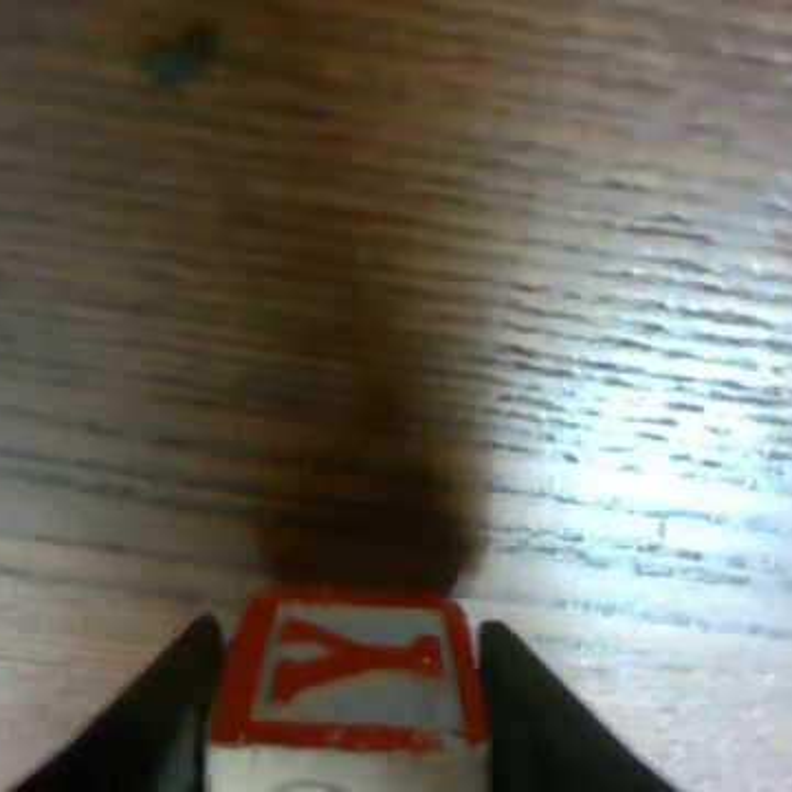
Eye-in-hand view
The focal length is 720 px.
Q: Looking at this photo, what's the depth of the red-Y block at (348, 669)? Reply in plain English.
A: I'd say 7.5 centimetres.
